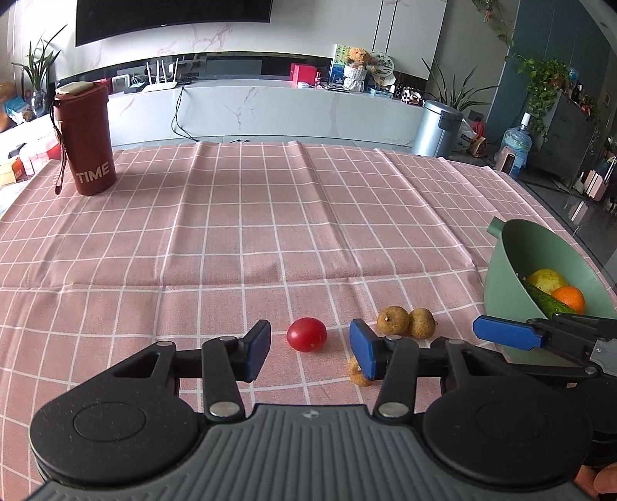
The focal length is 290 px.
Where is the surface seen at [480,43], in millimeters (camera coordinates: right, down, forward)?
(1376, -1728, 1522)

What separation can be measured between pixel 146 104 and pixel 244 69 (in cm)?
66.7

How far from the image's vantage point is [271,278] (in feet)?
0.882

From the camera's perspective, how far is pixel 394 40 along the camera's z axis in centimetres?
148.8

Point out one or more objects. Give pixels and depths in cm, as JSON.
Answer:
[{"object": "steel bin", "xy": [437, 128], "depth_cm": 143.3}]

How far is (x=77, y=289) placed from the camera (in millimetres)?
216

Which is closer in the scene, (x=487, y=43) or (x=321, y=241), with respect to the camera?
(x=321, y=241)

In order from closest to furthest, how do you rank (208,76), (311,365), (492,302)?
1. (311,365)
2. (492,302)
3. (208,76)

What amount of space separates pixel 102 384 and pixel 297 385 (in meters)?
0.160

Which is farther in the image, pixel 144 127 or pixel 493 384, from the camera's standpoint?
pixel 144 127

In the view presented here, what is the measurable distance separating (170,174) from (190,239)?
0.167 meters

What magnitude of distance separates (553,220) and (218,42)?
6.087 ft

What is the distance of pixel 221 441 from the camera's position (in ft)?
0.160

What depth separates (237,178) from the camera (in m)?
0.397

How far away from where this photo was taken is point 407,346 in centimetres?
9.6

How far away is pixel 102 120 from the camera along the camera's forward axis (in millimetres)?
288

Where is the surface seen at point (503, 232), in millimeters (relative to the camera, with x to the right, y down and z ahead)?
(202, -26, 251)

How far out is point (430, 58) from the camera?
1600 mm
